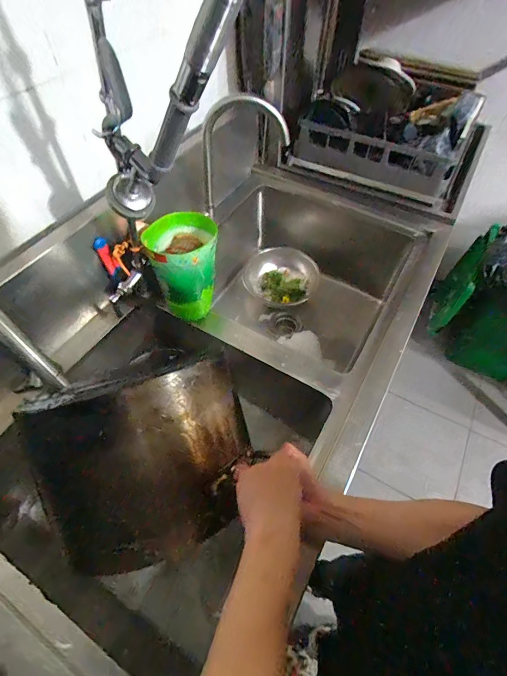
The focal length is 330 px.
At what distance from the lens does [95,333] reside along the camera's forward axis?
745 millimetres

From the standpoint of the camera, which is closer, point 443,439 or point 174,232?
point 174,232

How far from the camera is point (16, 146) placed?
0.58 metres

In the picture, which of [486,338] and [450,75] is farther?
[486,338]

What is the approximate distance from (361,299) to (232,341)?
0.57 meters

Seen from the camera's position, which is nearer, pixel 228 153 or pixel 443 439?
pixel 228 153

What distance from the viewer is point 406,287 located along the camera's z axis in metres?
1.10

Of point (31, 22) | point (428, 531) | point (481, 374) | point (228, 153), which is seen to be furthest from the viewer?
point (481, 374)

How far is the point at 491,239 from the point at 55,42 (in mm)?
1435

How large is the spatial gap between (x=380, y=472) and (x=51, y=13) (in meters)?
1.51

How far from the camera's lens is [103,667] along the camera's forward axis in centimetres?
42.5

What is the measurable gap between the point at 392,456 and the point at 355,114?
46.71 inches

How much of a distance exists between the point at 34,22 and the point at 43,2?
3.4 centimetres

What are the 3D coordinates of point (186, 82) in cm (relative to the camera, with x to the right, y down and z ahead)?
(-6.0, -22.7, 29.9)

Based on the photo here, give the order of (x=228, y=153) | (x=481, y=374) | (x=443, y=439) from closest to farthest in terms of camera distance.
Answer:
(x=228, y=153) < (x=443, y=439) < (x=481, y=374)

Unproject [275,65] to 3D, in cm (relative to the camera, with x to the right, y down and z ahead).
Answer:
(5.3, -66.8, 82.3)

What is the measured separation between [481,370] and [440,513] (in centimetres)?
133.7

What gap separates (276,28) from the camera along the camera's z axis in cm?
75.3

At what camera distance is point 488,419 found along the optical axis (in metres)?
1.37

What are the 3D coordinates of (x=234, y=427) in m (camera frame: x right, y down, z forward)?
(-0.029, 0.132, 0.487)

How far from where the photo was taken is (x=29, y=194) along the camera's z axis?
0.63m

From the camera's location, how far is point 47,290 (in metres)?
0.69

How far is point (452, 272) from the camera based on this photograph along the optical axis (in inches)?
57.49
